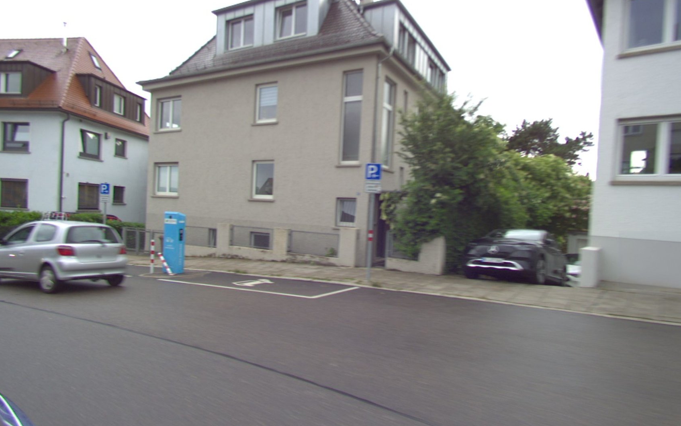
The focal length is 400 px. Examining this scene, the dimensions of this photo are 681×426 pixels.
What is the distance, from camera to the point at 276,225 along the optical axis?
51.2 feet

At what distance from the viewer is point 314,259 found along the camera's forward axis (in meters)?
13.6

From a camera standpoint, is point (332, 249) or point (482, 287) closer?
point (482, 287)

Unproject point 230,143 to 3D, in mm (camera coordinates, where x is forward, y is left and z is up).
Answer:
(16882, 4673, 2844)

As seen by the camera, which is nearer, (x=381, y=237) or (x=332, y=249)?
(x=332, y=249)

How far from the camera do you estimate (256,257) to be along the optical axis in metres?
14.9

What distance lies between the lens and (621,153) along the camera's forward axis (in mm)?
9970

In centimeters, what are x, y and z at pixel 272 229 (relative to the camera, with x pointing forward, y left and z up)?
(1569, 269, -62)

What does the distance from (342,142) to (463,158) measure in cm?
502

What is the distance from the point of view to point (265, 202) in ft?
52.1

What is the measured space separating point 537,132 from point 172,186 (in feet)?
103

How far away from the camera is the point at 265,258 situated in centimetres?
1469

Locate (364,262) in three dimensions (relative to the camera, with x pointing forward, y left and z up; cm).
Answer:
(1374, -82, -166)

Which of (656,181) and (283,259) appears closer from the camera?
(656,181)

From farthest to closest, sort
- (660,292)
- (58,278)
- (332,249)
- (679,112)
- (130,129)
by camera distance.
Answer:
(130,129) → (332,249) → (679,112) → (660,292) → (58,278)

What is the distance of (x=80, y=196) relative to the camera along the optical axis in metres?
24.5

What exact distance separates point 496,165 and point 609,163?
289cm

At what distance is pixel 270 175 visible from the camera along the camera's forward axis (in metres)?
17.6

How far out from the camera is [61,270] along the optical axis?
7.94 m

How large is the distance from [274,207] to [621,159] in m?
11.1

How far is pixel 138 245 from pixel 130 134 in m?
21.0

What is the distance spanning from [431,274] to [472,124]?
413 centimetres

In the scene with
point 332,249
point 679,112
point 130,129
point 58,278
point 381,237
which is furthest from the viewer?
point 130,129
